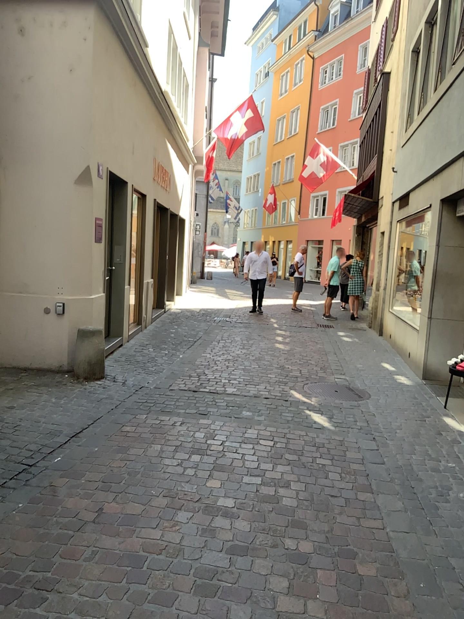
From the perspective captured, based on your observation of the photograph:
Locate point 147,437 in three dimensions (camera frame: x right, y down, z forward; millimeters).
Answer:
(-644, 977, 3898)

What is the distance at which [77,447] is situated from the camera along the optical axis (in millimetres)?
3621

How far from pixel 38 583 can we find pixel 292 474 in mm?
1753

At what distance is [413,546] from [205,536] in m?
1.07

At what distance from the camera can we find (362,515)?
2.94 m

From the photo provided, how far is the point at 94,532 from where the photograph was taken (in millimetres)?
2549

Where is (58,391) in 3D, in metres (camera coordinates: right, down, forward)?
(-1.64, 0.79, 4.87)

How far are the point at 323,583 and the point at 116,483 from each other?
1375 mm

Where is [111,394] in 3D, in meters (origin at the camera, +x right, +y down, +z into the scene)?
(-1.17, 0.83, 4.97)

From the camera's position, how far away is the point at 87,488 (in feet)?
9.89

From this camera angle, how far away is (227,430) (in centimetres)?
418

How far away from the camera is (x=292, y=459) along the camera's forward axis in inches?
144

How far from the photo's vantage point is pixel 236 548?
249cm

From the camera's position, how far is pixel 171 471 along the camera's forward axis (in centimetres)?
332

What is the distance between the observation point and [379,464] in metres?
3.70
